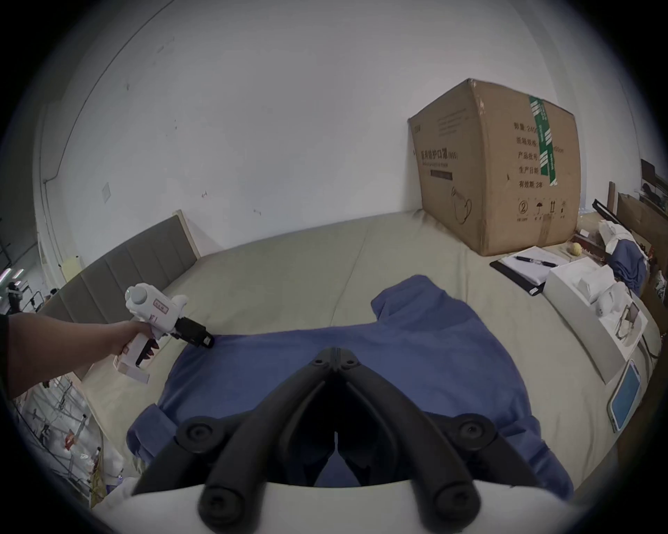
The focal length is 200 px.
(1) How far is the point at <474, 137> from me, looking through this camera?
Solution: 35.2 cm, roughly.
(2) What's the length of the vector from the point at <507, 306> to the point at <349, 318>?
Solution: About 33.3 cm apart.
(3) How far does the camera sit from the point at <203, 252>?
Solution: Estimated at 123.0 cm.
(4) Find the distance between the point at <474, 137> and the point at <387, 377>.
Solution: That's roughly 58.2 cm.
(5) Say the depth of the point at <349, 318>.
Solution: It's about 38.8 cm away.
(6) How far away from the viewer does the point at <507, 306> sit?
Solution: That's 29.3 cm.
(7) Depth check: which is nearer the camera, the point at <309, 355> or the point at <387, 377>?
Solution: Closer: the point at <387, 377>
